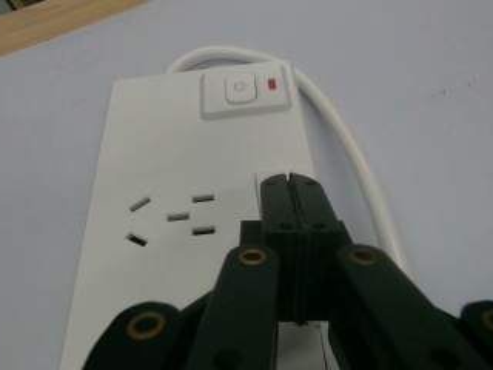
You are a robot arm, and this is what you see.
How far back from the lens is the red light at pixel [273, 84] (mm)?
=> approx. 146 millimetres
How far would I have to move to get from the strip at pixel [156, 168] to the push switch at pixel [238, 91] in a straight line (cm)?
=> approx. 4.8 centimetres
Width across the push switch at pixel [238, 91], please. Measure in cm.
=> approx. 1.3 centimetres
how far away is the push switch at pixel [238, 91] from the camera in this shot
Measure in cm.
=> approx. 14.4 centimetres
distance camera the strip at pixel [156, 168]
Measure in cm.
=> approx. 13.1 centimetres
